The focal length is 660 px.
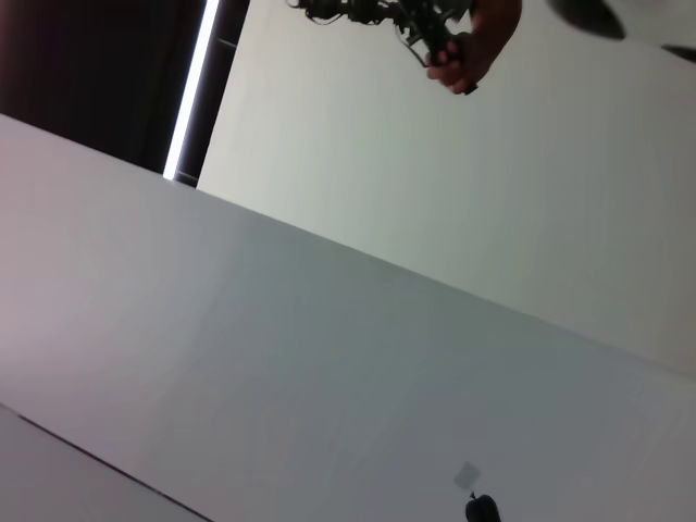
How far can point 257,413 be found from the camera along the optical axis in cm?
83.6

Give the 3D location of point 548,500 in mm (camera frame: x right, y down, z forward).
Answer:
(230, 262, 739)

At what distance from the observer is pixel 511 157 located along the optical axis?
223.7 cm

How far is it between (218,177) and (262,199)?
27.4cm

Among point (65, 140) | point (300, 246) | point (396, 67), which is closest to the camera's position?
point (300, 246)

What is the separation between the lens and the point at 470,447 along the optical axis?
764mm

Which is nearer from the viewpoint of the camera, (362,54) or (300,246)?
(300,246)

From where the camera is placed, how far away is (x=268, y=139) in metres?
2.571

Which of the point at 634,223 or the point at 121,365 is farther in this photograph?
the point at 634,223

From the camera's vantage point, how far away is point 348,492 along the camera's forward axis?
31.28 inches

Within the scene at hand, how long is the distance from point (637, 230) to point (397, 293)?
1.564m

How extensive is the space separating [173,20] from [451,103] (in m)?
1.642

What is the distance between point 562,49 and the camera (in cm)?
218.1

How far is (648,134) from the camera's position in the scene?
2.102m

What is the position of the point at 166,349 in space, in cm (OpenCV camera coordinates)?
(-23.0, 11.3, 88.1)

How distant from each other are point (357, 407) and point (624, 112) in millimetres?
1719

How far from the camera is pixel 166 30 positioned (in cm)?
324.5

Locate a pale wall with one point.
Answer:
(435, 216)
